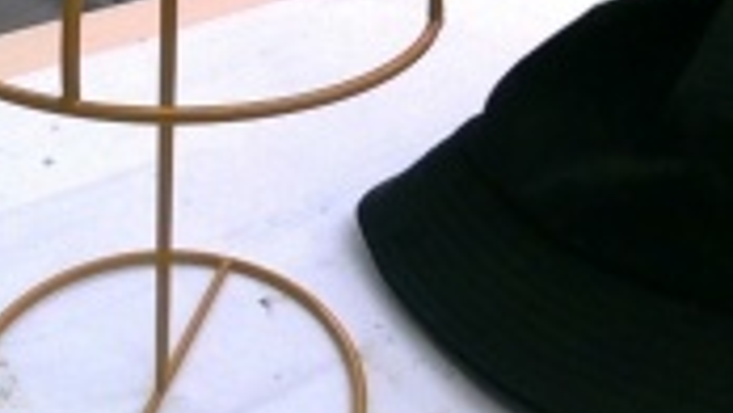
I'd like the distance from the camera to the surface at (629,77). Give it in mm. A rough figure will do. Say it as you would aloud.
four hundred one millimetres

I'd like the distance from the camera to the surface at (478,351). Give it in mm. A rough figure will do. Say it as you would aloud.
three hundred ninety-nine millimetres

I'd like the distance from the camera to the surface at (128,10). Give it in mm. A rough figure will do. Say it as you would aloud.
six hundred forty-five millimetres

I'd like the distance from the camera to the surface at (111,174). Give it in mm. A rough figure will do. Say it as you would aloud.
four hundred eighty-three millimetres

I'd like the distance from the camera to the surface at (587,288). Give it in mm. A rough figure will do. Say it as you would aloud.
four hundred fifteen millimetres

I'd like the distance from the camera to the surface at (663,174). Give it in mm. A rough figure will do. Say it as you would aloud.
three hundred eighty-eight millimetres

